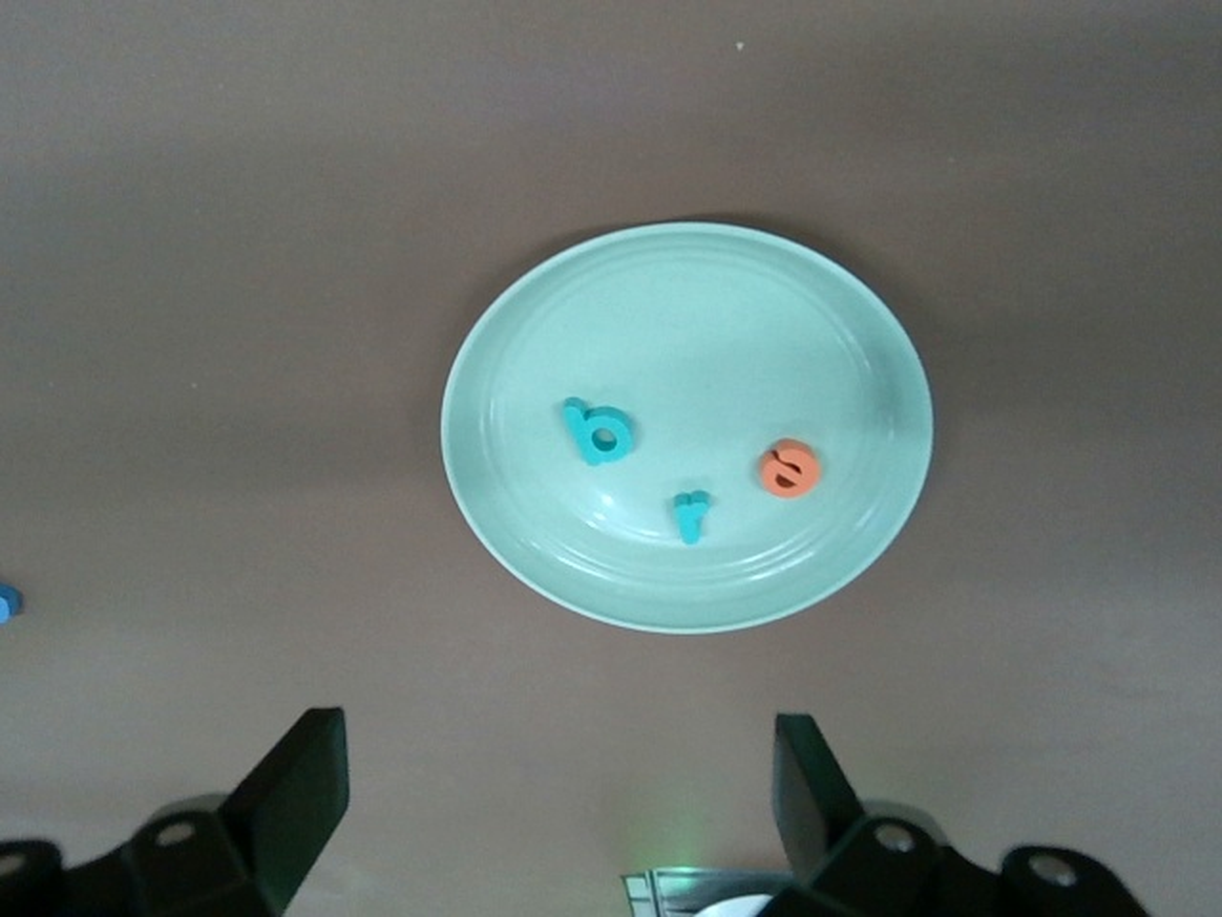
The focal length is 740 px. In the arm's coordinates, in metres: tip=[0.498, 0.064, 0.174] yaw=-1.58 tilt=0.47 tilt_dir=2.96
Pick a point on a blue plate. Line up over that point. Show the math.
Blue plate: at (736, 342)
Going straight down, the gripper lands at: (622, 377)
Gap right in the image ≈ 0.046 m
Gap up in the image ≈ 0.018 m
Image right, in the arm's axes = (cos(yaw), sin(yaw)) = (cos(-1.58), sin(-1.58)) = (-0.009, -1.000)
Image up, in the arm's axes = (-sin(yaw), cos(yaw)) = (1.000, -0.009)
Move = gap right × image right + gap up × image up = 0.046 × (-0.009, -1.000) + 0.018 × (1.000, -0.009) = (0.018, -0.046) m
Target = tip + move = (0.498, 0.064) + (0.018, -0.046) = (0.516, 0.018) m
Length of the move = √(0.018² + (-0.046)²) = 0.049 m
Lined up before moving (within 0.02 m)? 0.049 ≥ 0.02, so no
